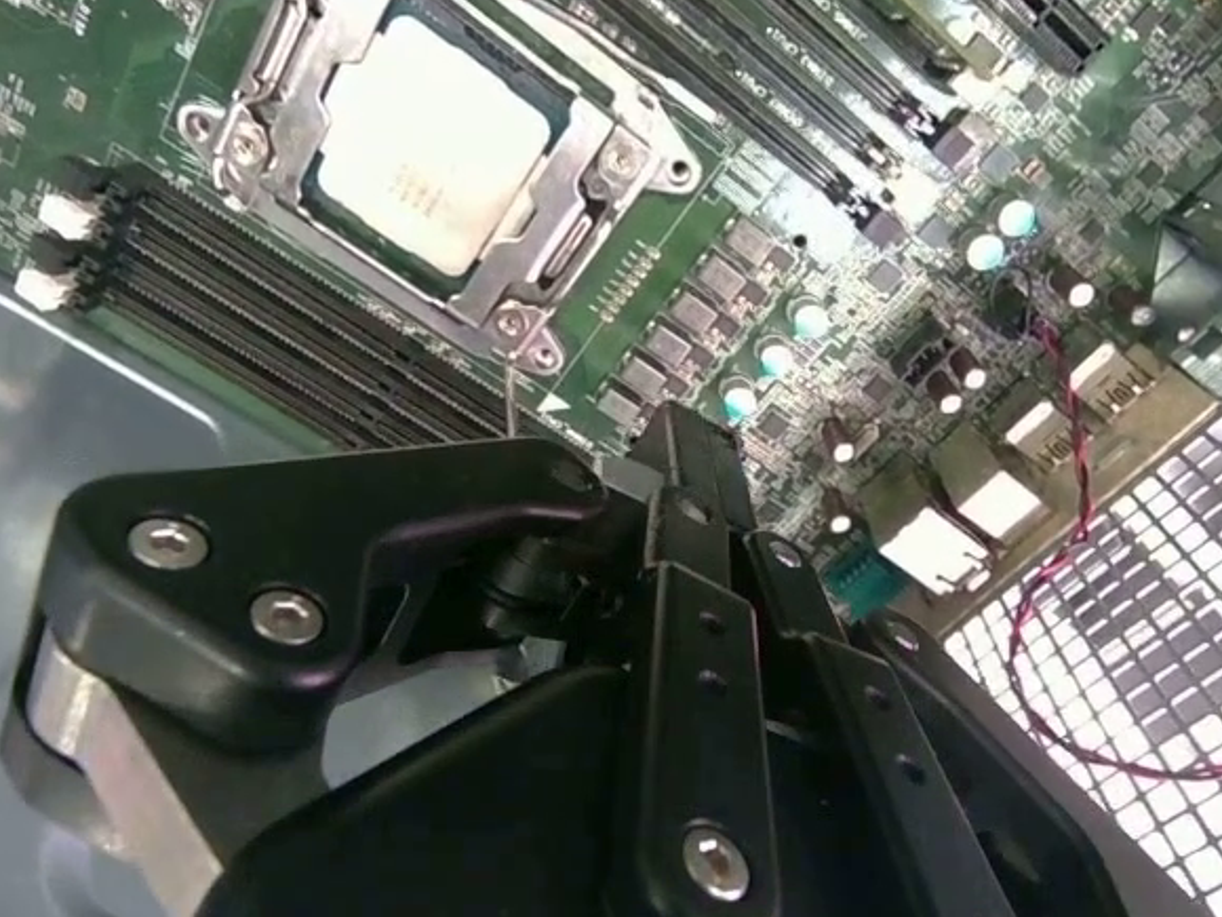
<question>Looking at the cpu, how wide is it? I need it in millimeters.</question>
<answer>43mm</answer>
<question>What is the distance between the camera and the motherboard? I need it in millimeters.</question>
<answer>200mm</answer>
